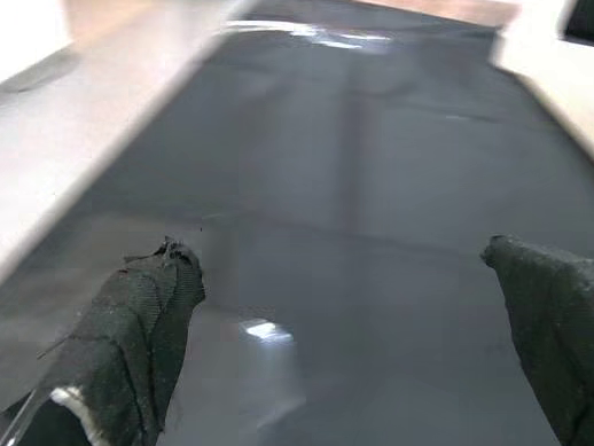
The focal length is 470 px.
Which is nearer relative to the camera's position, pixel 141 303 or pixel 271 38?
pixel 141 303

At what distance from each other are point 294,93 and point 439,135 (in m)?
0.126

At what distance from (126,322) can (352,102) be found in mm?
354

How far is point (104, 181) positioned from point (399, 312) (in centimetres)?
17.9

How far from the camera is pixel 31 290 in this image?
0.682 feet

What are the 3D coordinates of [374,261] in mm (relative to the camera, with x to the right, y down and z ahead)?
(41, 21, 247)

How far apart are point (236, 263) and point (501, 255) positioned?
6.11 inches

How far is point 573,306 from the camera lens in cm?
7.2

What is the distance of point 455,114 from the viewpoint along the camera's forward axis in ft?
1.339

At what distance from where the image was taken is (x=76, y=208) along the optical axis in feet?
0.829

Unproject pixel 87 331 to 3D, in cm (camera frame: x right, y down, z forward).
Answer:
(-2.9, 1.5, 6.8)

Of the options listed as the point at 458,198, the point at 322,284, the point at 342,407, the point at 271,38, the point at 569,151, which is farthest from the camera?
the point at 271,38

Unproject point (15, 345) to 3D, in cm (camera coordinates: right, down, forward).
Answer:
(-10.9, 4.8, 18.7)

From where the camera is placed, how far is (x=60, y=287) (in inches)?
8.31

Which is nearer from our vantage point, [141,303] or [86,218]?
[141,303]

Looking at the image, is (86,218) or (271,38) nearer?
(86,218)

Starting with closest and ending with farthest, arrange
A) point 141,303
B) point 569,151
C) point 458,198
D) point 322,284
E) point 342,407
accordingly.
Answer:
point 141,303 → point 342,407 → point 322,284 → point 458,198 → point 569,151

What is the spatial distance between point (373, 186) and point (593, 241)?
0.142 metres

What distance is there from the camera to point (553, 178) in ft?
1.122

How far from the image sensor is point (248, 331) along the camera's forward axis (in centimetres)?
20.4

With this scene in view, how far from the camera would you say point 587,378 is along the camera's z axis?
2.71 inches

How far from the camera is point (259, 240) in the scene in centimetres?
24.8

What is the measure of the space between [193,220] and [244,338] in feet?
0.263
